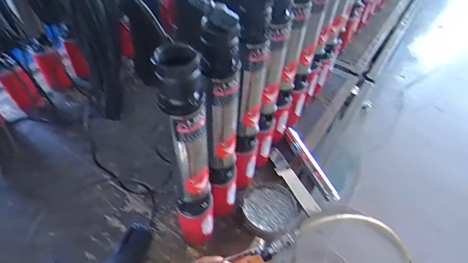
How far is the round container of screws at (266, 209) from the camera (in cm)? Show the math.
Endpoints: (241, 209), (298, 209)
True span ≈ 15.0 cm
Span in pixels = 298 − 241 = 57 px
Focal length ≈ 290 px
Depth = focal length × true span ÷ span in pixels = 290 × 15.0 ÷ 57 = 76.3 cm
